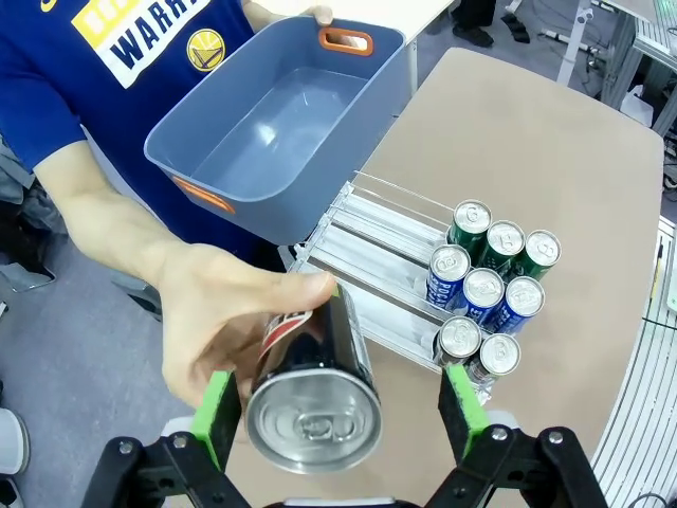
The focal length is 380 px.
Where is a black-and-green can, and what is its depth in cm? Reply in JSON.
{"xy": [467, 232], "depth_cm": 48.2}
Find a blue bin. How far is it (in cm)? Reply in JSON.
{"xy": [261, 145], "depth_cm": 45.5}
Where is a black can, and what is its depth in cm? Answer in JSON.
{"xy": [321, 383], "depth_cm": 14.9}
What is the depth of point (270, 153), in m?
0.447
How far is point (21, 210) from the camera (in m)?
1.561
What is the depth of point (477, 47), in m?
2.123
